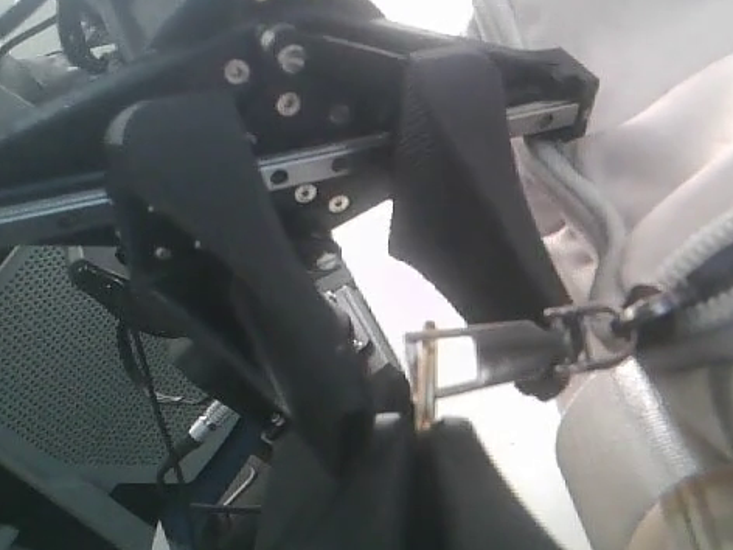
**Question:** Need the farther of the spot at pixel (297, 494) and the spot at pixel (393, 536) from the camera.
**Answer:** the spot at pixel (297, 494)

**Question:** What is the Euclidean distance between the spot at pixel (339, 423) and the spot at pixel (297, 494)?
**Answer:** 0.390 metres

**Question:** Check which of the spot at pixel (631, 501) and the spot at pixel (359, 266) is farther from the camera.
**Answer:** the spot at pixel (359, 266)

